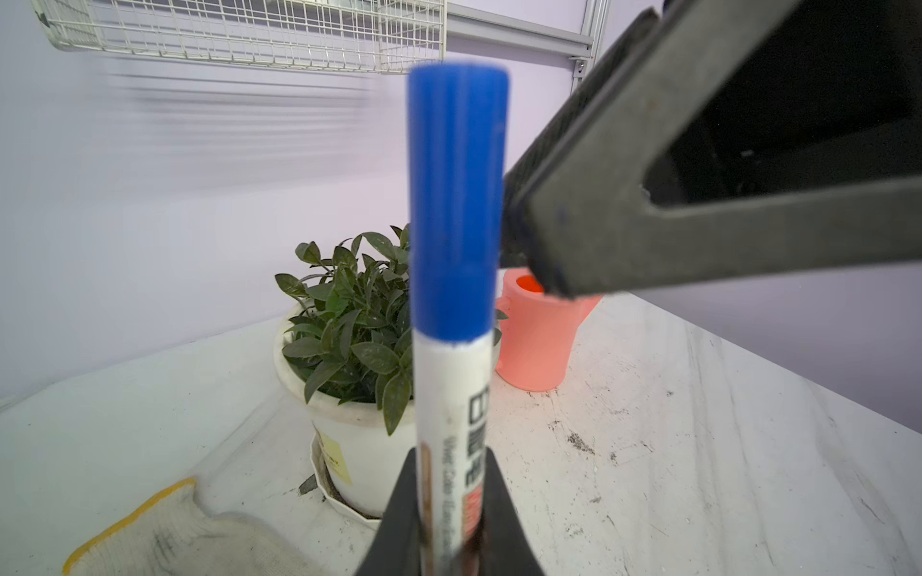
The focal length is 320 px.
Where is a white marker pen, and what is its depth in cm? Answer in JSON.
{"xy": [456, 94], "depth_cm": 3.7}
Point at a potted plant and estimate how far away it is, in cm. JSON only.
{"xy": [363, 330], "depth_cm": 20.0}
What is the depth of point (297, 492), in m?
0.281
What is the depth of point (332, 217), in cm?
47.7
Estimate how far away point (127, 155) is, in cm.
33.0
